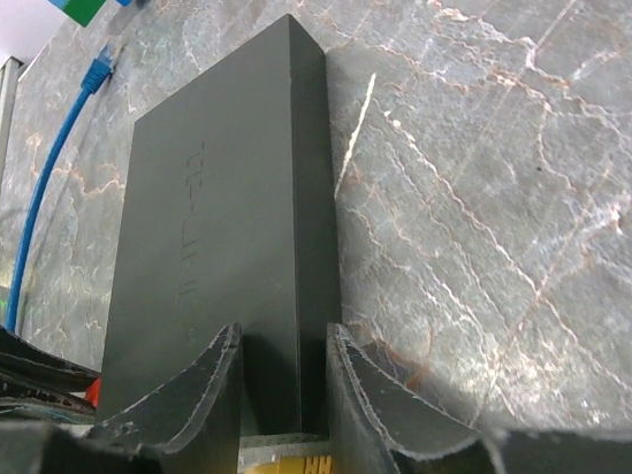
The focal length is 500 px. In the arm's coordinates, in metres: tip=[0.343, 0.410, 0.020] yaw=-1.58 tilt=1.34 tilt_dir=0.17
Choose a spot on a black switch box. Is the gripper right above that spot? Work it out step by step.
Black switch box: pixel (228, 242)
Where the gripper would land: (284, 334)
Gap right in the image ~ -0.021 m
Gap up in the image ~ 0.036 m
Image right, in the arm's axes = (cos(yaw), sin(yaw)) = (cos(-1.58), sin(-1.58)) = (-0.009, -1.000)
Image up, in the arm's axes = (-sin(yaw), cos(yaw)) = (1.000, -0.009)
Move = gap right * image right + gap up * image up = -0.021 * (-0.009, -1.000) + 0.036 * (1.000, -0.009) = (0.036, 0.021) m
New position = tip + move = (0.343, 0.410) + (0.036, 0.021) = (0.379, 0.431) m
Length of the move = sqrt(0.036**2 + 0.021**2) = 0.042 m
Lined up (within 0.02 m)? 0.042 >= 0.02, so no
